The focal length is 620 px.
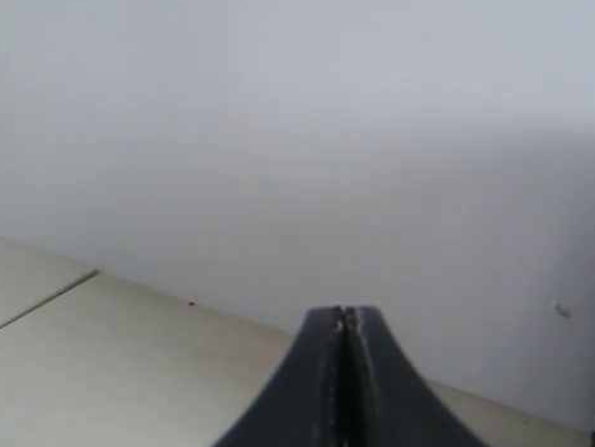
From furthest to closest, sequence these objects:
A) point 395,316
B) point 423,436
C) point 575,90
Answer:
1. point 395,316
2. point 575,90
3. point 423,436

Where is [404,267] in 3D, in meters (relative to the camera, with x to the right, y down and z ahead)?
(0.116, 0.048, 0.678)

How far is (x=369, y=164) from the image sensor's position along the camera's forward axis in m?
0.653

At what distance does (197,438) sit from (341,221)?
0.878ft

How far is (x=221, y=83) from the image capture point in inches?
26.24

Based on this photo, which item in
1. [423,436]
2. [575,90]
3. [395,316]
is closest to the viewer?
[423,436]

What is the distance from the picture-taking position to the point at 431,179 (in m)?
0.642

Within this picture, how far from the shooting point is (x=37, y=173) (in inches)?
29.70

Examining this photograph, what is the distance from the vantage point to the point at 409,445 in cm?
7.3

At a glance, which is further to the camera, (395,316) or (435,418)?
(395,316)

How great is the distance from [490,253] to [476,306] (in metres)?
0.063

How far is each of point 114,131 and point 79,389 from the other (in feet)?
0.963

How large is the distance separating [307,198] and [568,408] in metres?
0.364

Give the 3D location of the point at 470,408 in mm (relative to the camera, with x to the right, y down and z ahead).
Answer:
(185, 197, 673)

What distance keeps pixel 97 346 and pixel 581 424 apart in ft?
1.685

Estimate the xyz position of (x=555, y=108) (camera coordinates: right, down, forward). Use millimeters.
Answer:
(251, -112, 591)

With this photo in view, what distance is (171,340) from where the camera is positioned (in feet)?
2.172

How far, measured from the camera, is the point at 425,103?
24.40 inches

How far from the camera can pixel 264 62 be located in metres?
0.648

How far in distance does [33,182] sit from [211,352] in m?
0.303

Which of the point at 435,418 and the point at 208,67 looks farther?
the point at 208,67

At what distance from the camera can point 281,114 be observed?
66.1cm

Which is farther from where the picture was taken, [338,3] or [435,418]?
[338,3]
